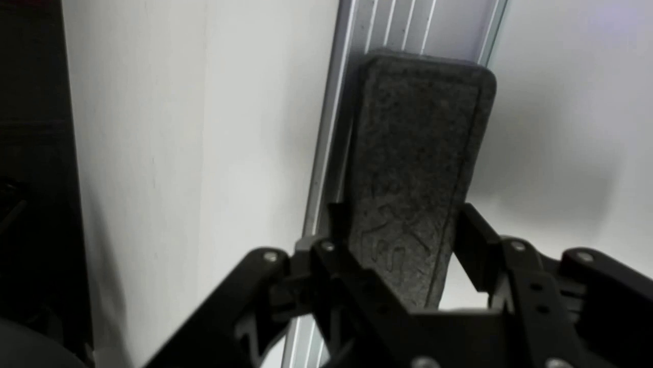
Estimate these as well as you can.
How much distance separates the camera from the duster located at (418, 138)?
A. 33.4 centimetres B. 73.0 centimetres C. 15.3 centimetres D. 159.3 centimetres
C

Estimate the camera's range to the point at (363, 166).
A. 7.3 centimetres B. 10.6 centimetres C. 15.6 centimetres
C

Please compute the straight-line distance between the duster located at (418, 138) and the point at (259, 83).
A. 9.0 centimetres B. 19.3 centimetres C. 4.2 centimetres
B

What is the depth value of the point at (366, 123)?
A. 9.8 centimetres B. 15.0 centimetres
B

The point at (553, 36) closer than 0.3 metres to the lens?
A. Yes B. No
A

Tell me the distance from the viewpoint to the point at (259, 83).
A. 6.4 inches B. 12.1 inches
B

